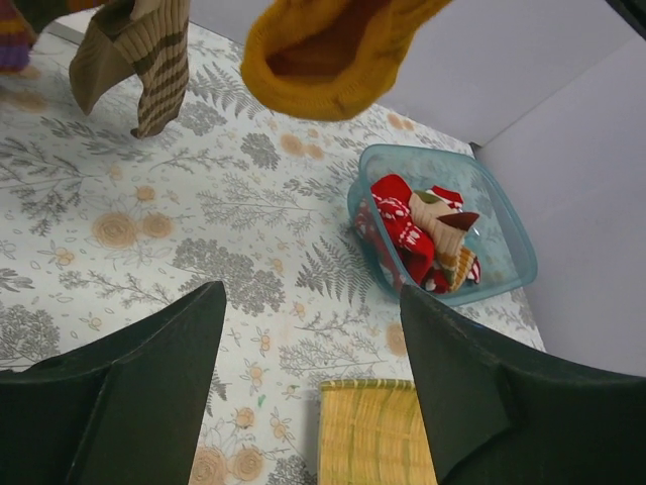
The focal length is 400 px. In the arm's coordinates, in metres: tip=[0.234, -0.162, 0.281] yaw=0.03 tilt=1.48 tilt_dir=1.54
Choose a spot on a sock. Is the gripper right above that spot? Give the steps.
Sock: pixel (119, 47)
Spot straight below the gripper: (136, 408)
Offset right in the picture ≈ -0.105 m
Offset up in the picture ≈ 0.230 m
Picture right, in the arm's axes = (cos(yaw), sin(yaw)) = (cos(0.03), sin(0.03)) = (1.000, 0.030)
Picture up, in the arm's axes = (-sin(yaw), cos(yaw)) = (-0.030, 1.000)
Move = offset right × picture right + offset up × picture up = -0.105 × (1.000, 0.030) + 0.230 × (-0.030, 1.000) = (-0.112, 0.227) m
Target = tip + move = (0.234, -0.162) + (-0.112, 0.227) = (0.122, 0.065) m
Distance to move = √((-0.112)² + 0.227²) = 0.253 m
Lined up (within 0.02 m)? 0.253 ≥ 0.02, so no
